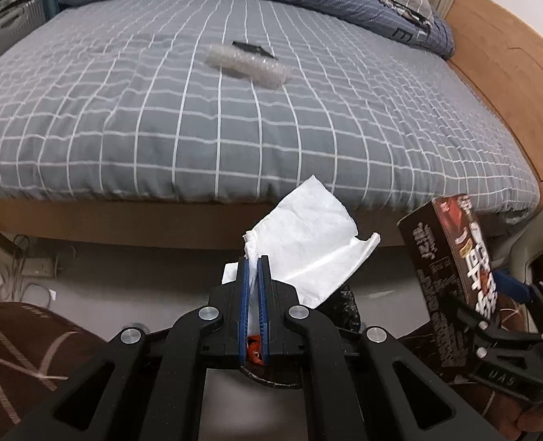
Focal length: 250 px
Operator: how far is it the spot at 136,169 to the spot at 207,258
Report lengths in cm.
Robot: 51.2 centimeters
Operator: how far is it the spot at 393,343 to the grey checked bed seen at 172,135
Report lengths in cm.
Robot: 28.0 centimeters
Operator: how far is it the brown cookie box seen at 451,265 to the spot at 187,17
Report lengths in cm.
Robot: 75.0 centimeters
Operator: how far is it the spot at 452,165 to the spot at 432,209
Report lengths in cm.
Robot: 35.8 centimeters
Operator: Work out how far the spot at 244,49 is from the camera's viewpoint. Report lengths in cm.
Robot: 36.0 centimeters
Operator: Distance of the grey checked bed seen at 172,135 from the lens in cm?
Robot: 25.7 centimeters
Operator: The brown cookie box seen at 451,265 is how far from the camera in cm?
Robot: 12.8 centimeters
